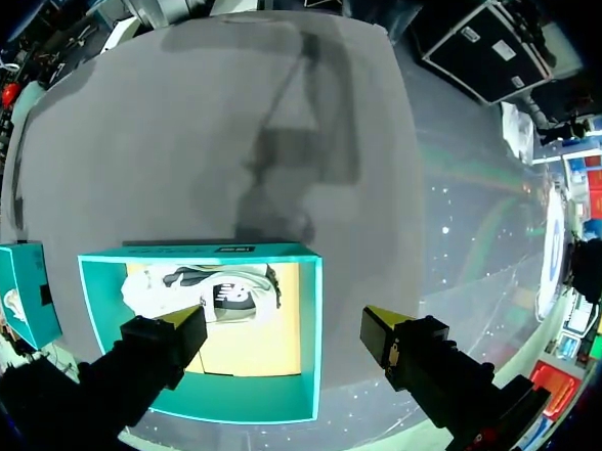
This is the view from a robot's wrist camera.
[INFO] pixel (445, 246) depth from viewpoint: 128.9 centimetres
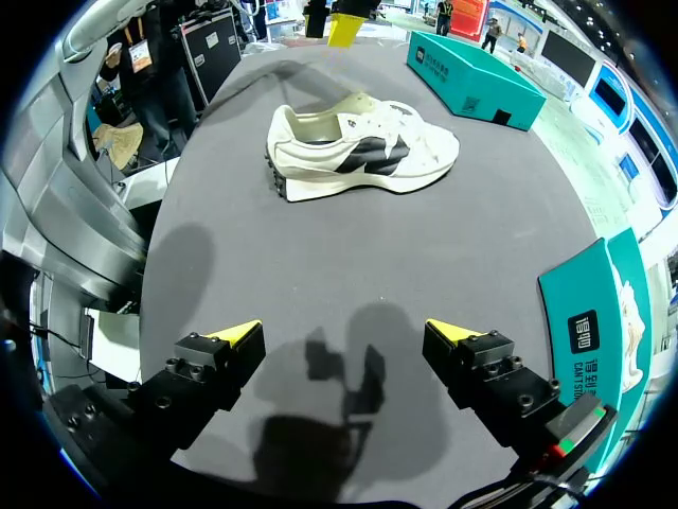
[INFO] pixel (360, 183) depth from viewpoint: 30.2 centimetres
